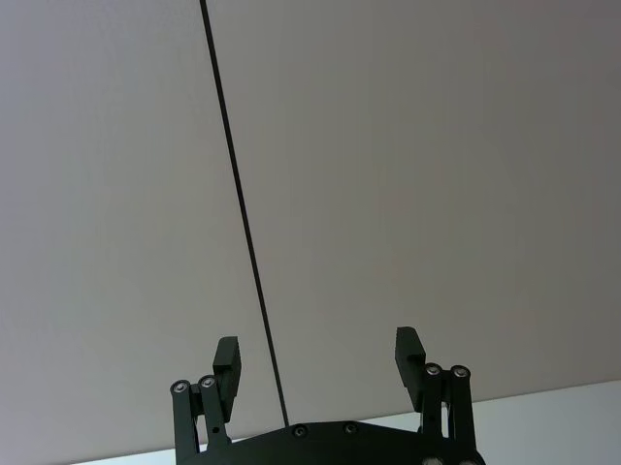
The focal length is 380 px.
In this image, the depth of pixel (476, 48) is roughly 27 cm.
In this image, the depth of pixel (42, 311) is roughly 34 cm.
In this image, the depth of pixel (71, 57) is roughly 27 cm.
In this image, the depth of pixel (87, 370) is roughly 37 cm.
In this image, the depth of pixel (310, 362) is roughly 37 cm.
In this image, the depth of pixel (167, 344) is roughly 36 cm.
